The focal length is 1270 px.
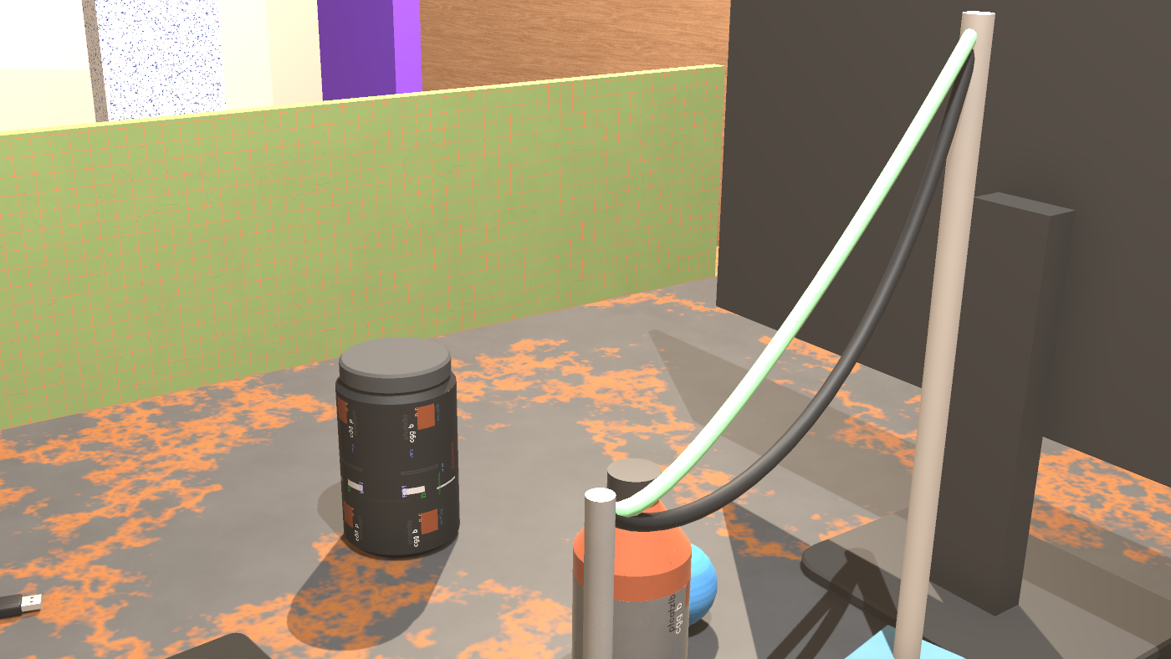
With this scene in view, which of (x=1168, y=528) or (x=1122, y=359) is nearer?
(x=1122, y=359)

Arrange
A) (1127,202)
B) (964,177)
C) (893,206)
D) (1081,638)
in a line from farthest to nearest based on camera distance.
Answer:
1. (893,206)
2. (1081,638)
3. (1127,202)
4. (964,177)

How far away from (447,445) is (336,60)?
1.832 meters

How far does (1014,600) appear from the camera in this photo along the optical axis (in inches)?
33.22

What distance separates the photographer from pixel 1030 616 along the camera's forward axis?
2.738 feet

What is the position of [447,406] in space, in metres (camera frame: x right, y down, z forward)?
(-0.097, 0.054, 0.896)

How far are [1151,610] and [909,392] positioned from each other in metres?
0.403

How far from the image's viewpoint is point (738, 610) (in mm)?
856

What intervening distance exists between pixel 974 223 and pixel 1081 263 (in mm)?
67

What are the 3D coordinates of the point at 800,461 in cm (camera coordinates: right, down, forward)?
(18.1, 11.1, 107.6)

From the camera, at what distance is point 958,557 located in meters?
0.850

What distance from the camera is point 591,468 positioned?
105.8cm

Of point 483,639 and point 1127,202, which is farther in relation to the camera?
point 483,639

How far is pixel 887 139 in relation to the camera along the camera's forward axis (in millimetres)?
866

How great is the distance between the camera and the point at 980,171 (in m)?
0.809

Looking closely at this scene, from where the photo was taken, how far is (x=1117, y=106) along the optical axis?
0.725 meters

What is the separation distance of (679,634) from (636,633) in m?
0.030
